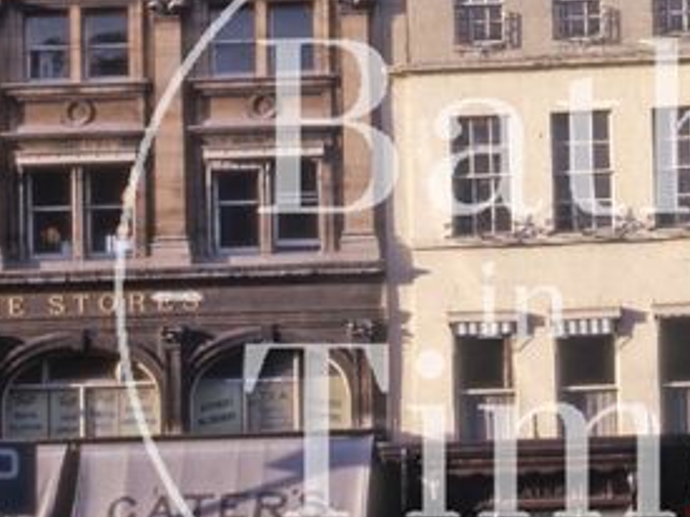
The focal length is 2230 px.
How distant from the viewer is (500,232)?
1456 inches

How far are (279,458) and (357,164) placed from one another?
512 cm

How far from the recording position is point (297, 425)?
36.9 meters

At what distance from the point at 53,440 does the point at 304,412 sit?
13.7ft

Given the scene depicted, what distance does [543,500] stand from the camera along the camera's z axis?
1421 inches

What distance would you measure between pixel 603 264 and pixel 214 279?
645 cm

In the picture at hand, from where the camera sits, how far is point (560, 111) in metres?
37.1

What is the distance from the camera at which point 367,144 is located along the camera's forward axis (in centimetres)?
3757

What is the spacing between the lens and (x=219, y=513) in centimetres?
3585

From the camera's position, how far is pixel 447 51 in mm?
37637

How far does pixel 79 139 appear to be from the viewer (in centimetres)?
3811

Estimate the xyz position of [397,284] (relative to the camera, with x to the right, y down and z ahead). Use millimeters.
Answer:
(877, 438, 37270)

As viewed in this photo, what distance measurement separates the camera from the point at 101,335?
37634 mm

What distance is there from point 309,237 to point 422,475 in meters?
4.55

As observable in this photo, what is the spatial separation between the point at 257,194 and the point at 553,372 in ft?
19.4

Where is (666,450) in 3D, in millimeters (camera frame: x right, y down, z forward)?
(5210, 3117, 35966)

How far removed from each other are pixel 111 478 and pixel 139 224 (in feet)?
14.0

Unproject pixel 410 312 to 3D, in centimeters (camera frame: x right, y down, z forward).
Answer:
(108, 90, 3715)
